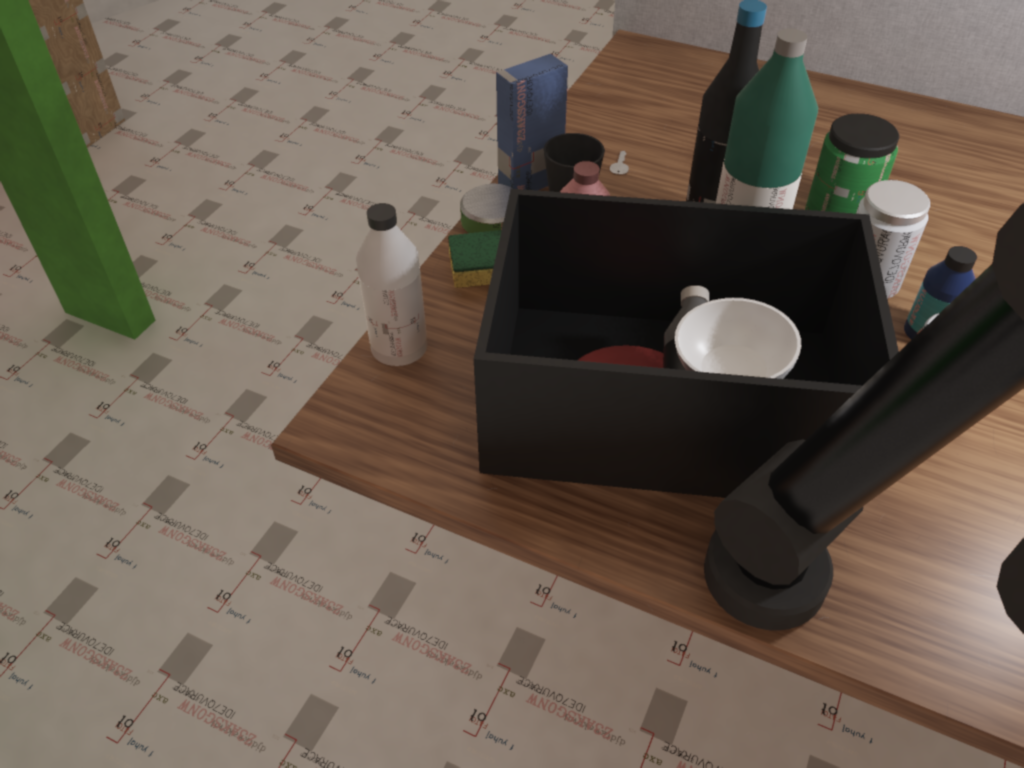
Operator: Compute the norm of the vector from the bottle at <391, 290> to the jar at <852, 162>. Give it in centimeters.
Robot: 59 cm
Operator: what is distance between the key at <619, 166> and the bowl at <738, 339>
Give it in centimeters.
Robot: 47 cm
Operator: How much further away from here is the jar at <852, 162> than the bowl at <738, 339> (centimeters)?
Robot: 19 cm
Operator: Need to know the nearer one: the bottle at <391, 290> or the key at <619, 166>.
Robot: The bottle
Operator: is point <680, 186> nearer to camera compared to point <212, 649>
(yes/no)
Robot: Yes
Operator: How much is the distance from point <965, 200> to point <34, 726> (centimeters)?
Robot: 164 cm
